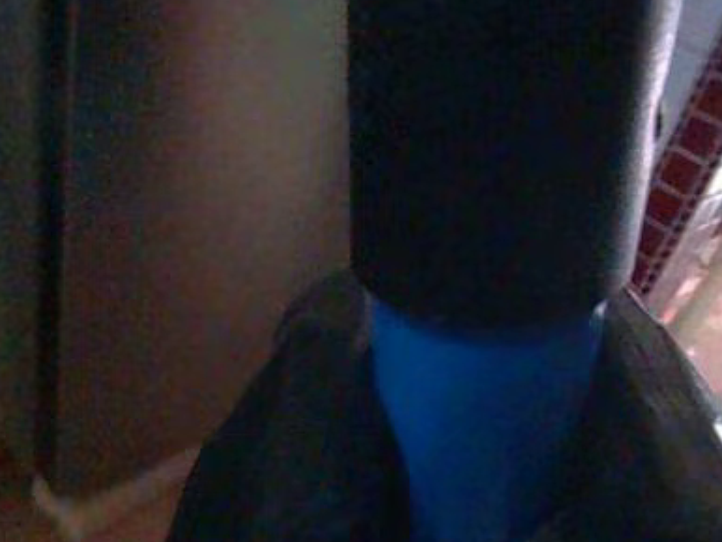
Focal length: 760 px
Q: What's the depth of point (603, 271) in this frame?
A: 6.0 centimetres.
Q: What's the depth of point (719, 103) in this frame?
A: 86.9 centimetres.
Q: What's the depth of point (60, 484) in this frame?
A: 89.8 centimetres.
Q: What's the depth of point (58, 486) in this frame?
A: 89.6 centimetres.
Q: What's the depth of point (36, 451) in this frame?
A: 89.0 centimetres.
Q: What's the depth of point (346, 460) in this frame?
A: 6.3 centimetres.
